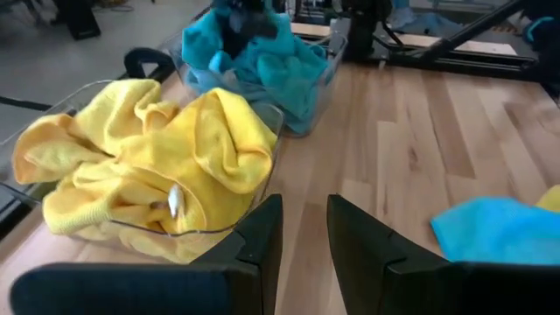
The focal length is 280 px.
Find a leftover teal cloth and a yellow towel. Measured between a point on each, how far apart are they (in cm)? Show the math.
Leftover teal cloth: at (493, 230), depth ≈ 30.0 cm
Yellow towel: at (136, 145), depth ≈ 22.1 cm
Gap across the image ≈ 35.0 cm
Depth gap = 30.0 − 22.1 = 7.9 cm
Total distance = √(gap across the image² + depth gap²) = √(35.0² + 7.9²) = 35.9 cm
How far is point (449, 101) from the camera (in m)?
0.52
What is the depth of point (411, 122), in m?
0.47
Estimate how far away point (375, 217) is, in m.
0.34
